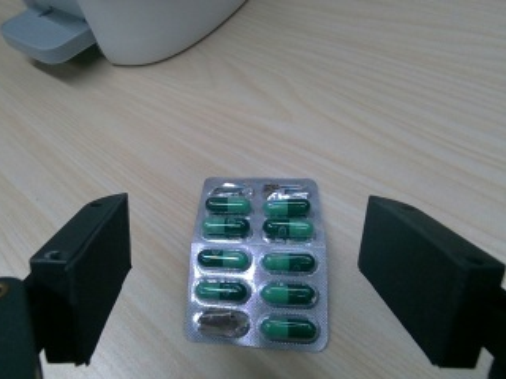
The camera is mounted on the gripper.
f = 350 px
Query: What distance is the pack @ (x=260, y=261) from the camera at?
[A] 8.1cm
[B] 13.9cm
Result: B
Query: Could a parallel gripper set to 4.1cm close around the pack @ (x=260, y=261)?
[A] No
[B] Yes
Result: A
